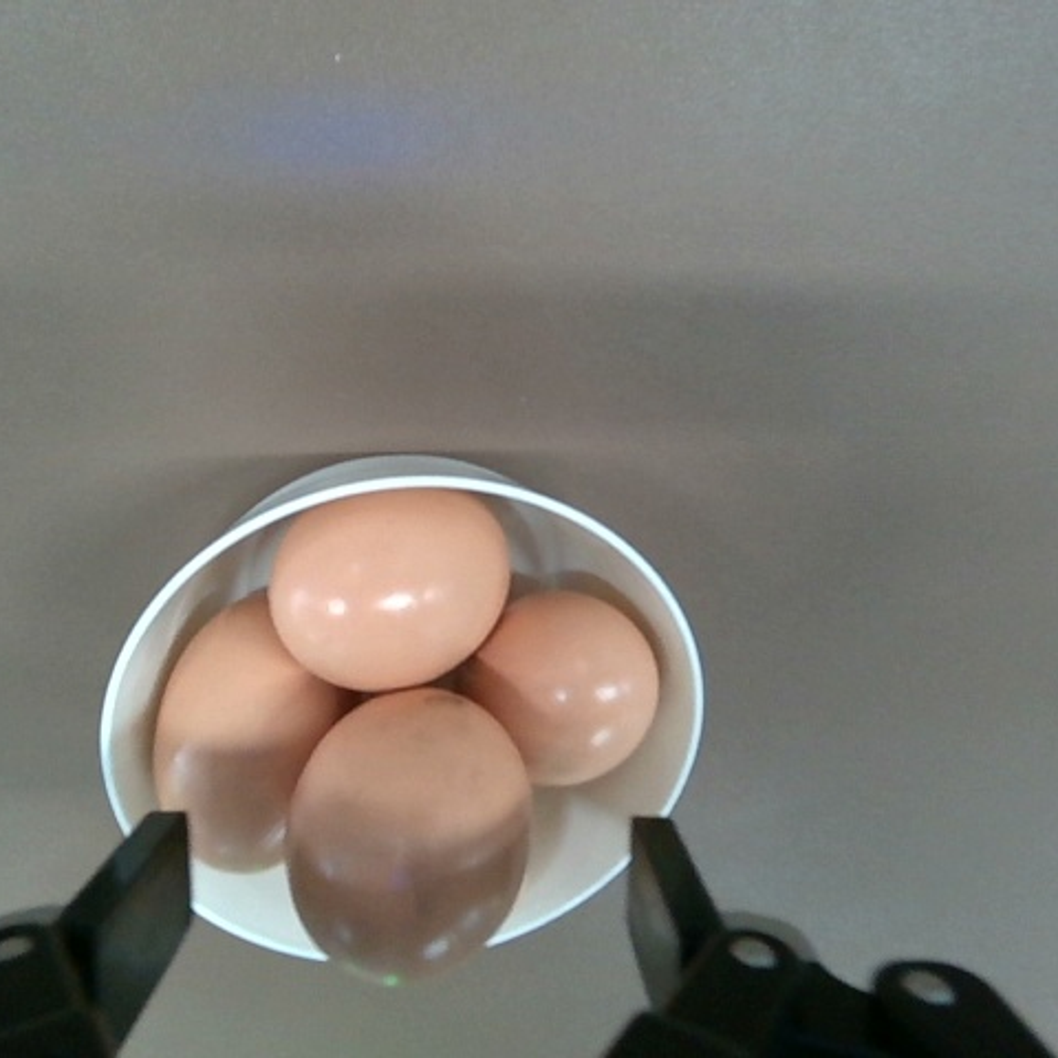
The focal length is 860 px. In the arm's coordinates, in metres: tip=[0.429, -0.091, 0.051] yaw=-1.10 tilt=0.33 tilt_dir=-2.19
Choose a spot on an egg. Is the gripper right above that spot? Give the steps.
Egg: pixel (408, 832)
Where the gripper would land: (416, 842)
Gap right in the image ≈ -0.003 m
Gap up in the image ≈ 0.015 m
Image right, in the arm's axes = (cos(yaw), sin(yaw)) = (cos(-1.10), sin(-1.10)) = (0.454, -0.891)
Image up, in the arm's axes = (-sin(yaw), cos(yaw)) = (0.891, 0.454)
Move = gap right * image right + gap up * image up = -0.003 * (0.454, -0.891) + 0.015 * (0.891, 0.454) = (0.012, 0.009) m
Target = tip + move = (0.429, -0.091) + (0.012, 0.009) = (0.441, -0.082) m
Length of the move = sqrt(0.012^2 + 0.009^2) = 0.015 m
Lined up (within 0.02 m)? 0.015 < 0.02, so yes
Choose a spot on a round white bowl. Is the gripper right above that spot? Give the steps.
Round white bowl: pixel (664, 640)
Where the gripper would land: (416, 842)
Gap right in the image ≈ 0.055 m
Gap up in the image ≈ 0.027 m
Image right, in the arm's axes = (cos(yaw), sin(yaw)) = (cos(-1.10), sin(-1.10)) = (0.454, -0.891)
Image up, in the arm's axes = (-sin(yaw), cos(yaw)) = (0.891, 0.454)
Move = gap right * image right + gap up * image up = 0.055 * (0.454, -0.891) + 0.027 * (0.891, 0.454) = (0.049, -0.037) m
Target = tip + move = (0.429, -0.091) + (0.049, -0.037) = (0.478, -0.128) m
Length of the move = sqrt(0.049^2 + (-0.037)^2) = 0.061 m
Lined up (within 0.02 m)? 0.061 >= 0.02, so no
